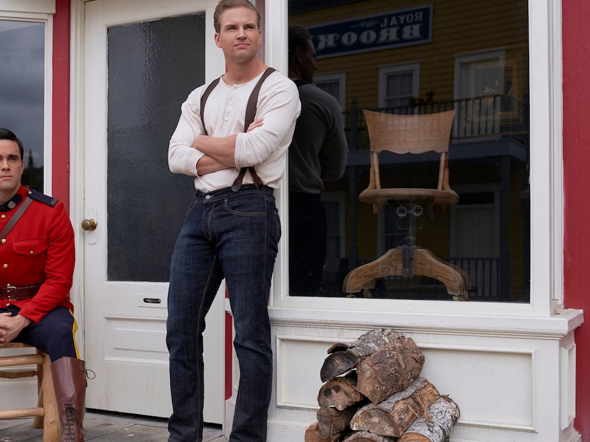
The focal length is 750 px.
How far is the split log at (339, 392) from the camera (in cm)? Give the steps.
Endpoints: (317, 400), (357, 383)
True size ≈ 15.9 cm
Size in the image = sqrt((357 - 317)^2 + (400 - 383)^2) = 43 px
Depth = focal length * true size / size in the image = 750 * 15.9 / 43 = 277.3 cm
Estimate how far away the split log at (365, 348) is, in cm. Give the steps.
Endpoints: (320, 376), (400, 332)
True size ≈ 34.9 cm
Size in the image = sqrt((400 - 320)^2 + (376 - 332)^2) = 91 px
Depth = focal length * true size / size in the image = 750 * 34.9 / 91 = 287.6 cm
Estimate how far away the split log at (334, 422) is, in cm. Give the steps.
Endpoints: (317, 411), (356, 411)
True size ≈ 14.7 cm
Size in the image = 356 - 317 = 39 px
Depth = focal length * true size / size in the image = 750 * 14.7 / 39 = 282.7 cm
